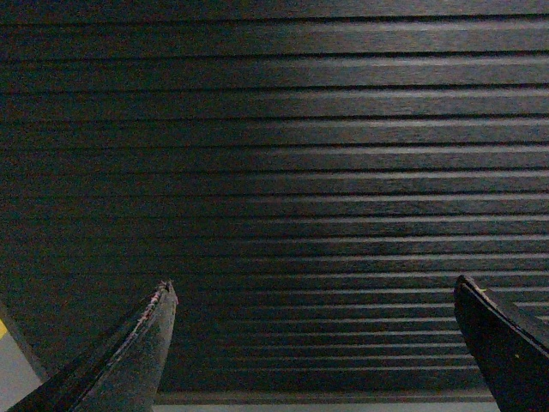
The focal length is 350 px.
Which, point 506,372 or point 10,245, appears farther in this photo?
point 10,245

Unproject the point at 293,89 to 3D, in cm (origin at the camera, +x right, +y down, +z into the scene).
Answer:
(0.9, -9.3, 25.9)

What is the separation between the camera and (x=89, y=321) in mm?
383

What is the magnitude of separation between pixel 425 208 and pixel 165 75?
0.24m

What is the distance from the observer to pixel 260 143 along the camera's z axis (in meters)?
0.28

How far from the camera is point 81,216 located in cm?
31.6

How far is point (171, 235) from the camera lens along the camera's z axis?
327 millimetres

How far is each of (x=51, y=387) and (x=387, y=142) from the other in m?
0.27

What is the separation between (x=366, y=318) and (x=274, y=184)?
0.20 meters

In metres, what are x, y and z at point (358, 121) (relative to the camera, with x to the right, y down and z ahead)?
(0.060, -0.072, 0.271)

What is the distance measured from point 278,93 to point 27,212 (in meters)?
0.25

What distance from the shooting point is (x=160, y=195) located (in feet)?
1.00

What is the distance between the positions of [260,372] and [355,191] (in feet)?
0.91

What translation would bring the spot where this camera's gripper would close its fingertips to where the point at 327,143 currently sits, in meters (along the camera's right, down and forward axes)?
(0.028, -0.079, 0.178)

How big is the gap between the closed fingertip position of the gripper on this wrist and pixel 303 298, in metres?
0.28

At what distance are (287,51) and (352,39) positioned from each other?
0.05 meters

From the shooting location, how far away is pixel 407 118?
0.894 feet

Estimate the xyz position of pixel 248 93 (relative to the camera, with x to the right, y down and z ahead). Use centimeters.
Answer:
(-2.5, -8.9, 25.8)

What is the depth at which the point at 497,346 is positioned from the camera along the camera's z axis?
7.6 centimetres

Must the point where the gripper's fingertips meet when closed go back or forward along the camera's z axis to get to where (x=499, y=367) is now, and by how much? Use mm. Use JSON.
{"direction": "back", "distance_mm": 24}

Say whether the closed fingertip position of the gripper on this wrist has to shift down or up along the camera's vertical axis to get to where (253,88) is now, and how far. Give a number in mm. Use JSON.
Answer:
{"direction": "up", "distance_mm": 116}

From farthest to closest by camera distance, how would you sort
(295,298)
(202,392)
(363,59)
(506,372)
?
(202,392) > (295,298) > (363,59) > (506,372)

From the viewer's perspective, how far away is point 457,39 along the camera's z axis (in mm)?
241

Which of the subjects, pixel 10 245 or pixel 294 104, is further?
pixel 10 245

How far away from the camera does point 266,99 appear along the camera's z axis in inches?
10.21

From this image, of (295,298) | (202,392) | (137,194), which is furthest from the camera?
(202,392)

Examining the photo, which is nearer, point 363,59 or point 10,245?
point 363,59
